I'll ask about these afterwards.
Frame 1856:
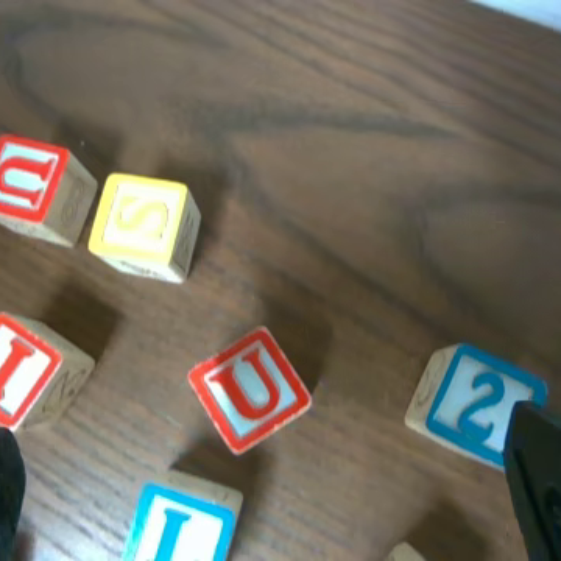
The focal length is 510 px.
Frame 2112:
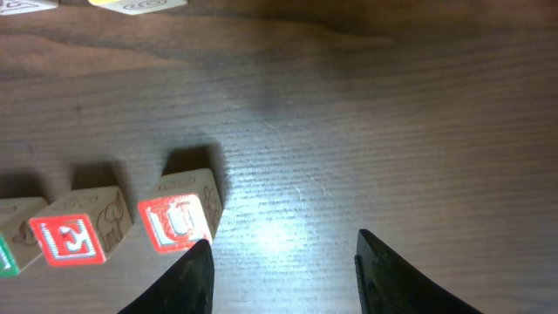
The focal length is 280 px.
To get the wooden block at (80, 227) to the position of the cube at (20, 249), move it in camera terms 4 cm to the left, 1 cm down and 1 cm forward.
